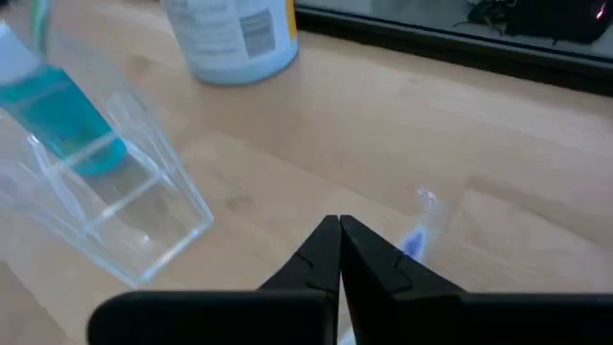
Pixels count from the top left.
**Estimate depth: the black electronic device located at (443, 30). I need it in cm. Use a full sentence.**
The picture puts the black electronic device located at (443, 30) at a depth of 26.2 centimeters.

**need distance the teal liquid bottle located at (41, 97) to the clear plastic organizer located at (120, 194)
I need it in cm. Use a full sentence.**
Measured in 3D, the distance from the teal liquid bottle located at (41, 97) to the clear plastic organizer located at (120, 194) is 6.7 centimeters.

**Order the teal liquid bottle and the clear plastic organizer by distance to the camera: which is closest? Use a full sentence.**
Of the teal liquid bottle and the clear plastic organizer, nearest the camera position is the teal liquid bottle.

